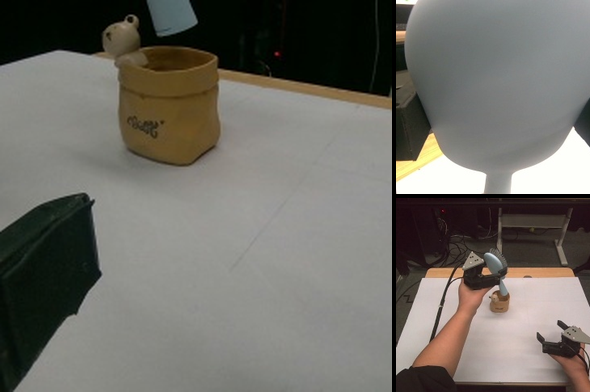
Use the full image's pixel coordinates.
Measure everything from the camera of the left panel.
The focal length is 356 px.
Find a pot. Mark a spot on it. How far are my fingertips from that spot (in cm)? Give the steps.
Where the fingertips would meet: at (267, 216), depth ~ 11.2 cm
Pot: at (168, 106), depth ~ 25.9 cm
Forward = object depth - fingertip depth = 25.9 - 11.2 = 14.7 cm
Right of the fingertips ~ -6.0 cm
Down from the fingertips ~ -7.1 cm
Total distance = sqrt(forward**2 + right**2 + down**2) = sqrt(14.7**2 + (-6.0)**2 + (-7.1)**2) = 17.4 cm
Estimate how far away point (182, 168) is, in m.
0.285
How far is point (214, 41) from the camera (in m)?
1.538
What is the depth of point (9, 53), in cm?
115.3
